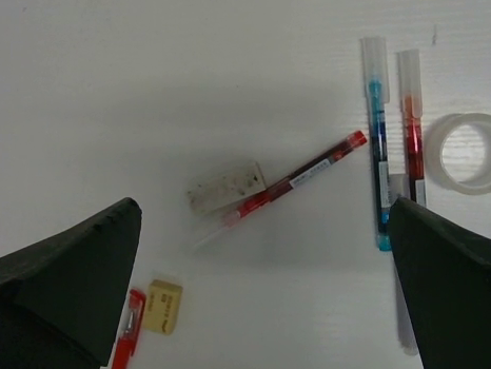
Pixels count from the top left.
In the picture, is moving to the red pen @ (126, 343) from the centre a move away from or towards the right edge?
away from
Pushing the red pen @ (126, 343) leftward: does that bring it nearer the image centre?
no
